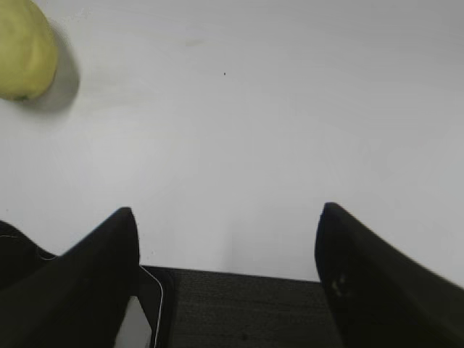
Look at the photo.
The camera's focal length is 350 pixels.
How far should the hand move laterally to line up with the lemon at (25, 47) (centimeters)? The sideways correction needed to align the end effector with the lemon at (25, 47) is 14.0 centimeters left.
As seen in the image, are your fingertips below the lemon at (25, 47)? Yes.
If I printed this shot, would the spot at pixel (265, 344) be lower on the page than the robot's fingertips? Yes.
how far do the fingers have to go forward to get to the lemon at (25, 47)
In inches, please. For the fingertips to be even with the lemon at (25, 47), the arm must advance 6.6 inches.
